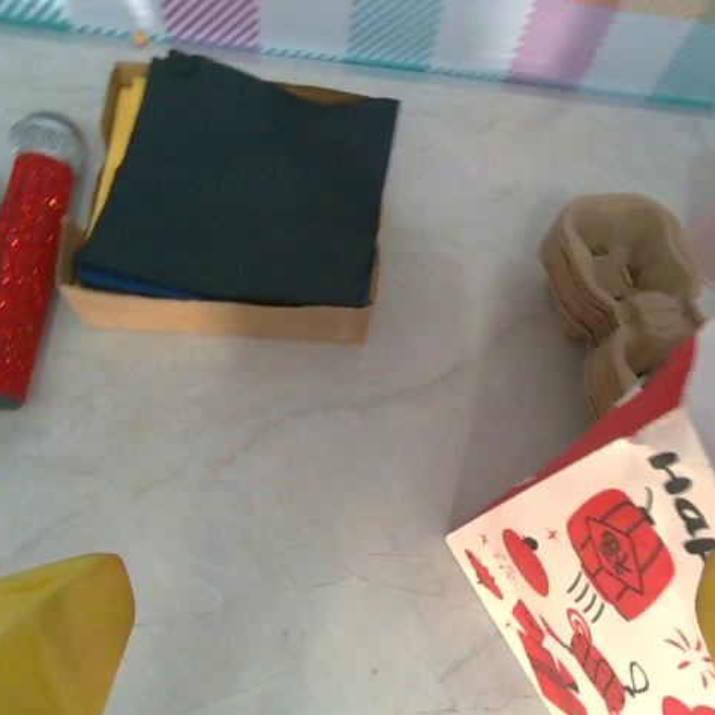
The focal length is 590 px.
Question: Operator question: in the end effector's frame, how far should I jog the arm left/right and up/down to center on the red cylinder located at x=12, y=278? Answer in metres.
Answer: left 0.264 and down 0.048

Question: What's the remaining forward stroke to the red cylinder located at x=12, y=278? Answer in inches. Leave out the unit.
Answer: 12.1

